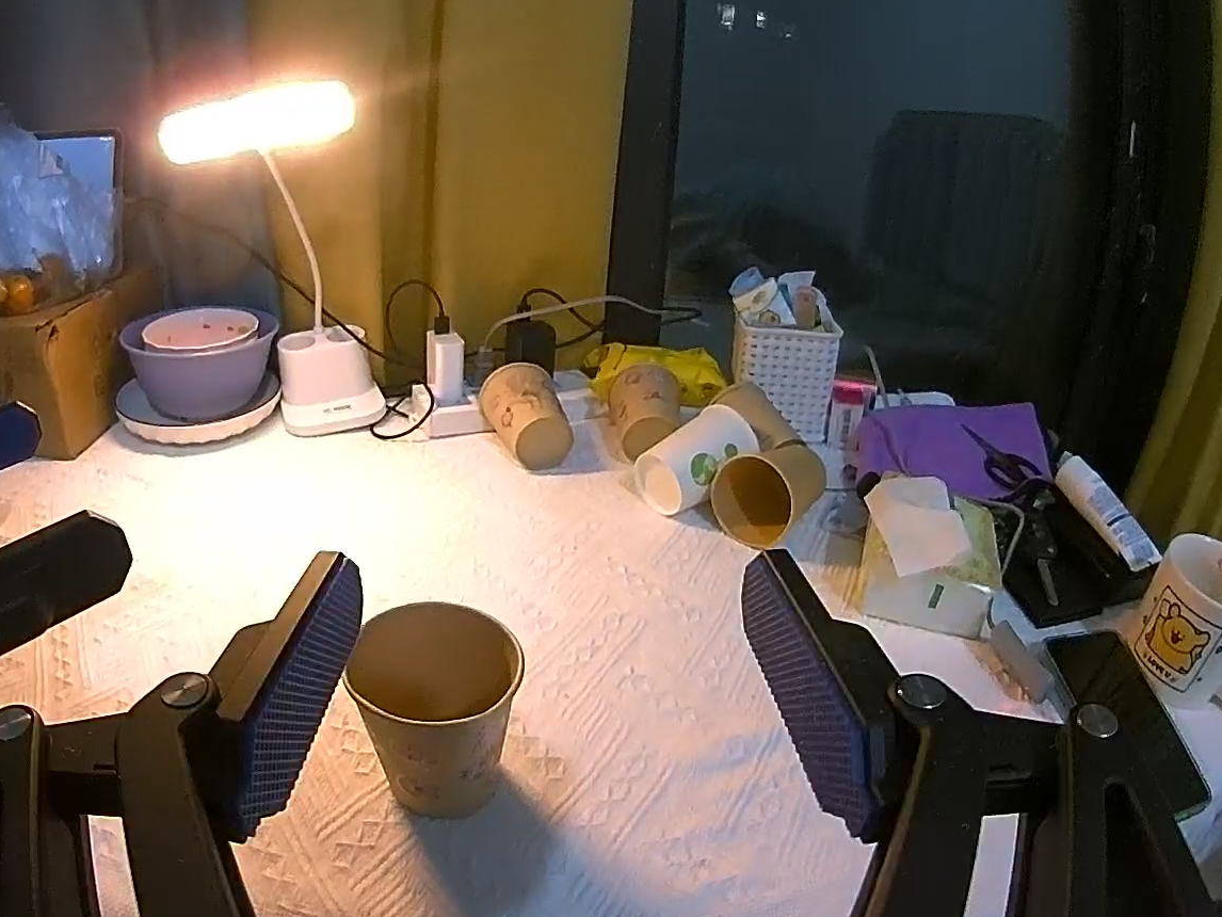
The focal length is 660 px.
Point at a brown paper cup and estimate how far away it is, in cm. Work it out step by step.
Position in the image: (521, 409)
Opposite edges: (502, 367), (552, 466)
Apparent size = √((552 - 502)² + (466 - 367)²) = 111 px
Real size ≈ 10.2 cm
Distance from the camera = focal length × real size / apparent size = 660 × 10.2 / 111 = 60.6 cm
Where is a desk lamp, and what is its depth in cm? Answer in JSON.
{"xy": [326, 375], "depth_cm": 62.4}
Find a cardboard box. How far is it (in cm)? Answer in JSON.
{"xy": [60, 362], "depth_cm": 45.6}
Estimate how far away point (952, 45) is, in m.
0.693
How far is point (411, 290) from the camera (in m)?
0.651
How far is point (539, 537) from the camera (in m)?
0.471
